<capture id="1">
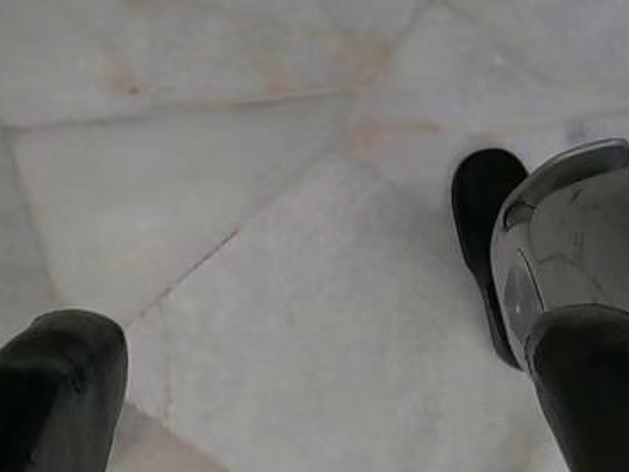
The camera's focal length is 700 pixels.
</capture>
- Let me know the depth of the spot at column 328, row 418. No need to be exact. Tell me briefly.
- 63cm, roughly.
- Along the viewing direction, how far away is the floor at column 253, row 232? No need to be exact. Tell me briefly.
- Approximately 63cm.
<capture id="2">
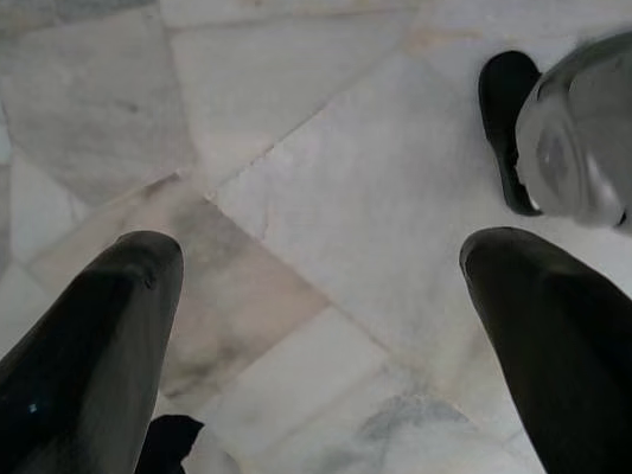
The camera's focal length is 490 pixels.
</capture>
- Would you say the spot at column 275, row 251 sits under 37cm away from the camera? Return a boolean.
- False
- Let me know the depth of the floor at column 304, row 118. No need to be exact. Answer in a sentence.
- I'd estimate 62cm.
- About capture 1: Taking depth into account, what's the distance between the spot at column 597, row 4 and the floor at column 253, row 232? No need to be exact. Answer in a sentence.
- It's about 35cm.
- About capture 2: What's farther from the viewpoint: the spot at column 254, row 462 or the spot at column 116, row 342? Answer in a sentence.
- The spot at column 254, row 462 is further.
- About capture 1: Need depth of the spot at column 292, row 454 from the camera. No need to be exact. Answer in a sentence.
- It's 64cm away.
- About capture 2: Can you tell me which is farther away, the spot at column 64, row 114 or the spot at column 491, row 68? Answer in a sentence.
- The spot at column 64, row 114 is deeper.
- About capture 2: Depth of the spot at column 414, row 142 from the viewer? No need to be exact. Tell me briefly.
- Roughly 60cm from the viewpoint.
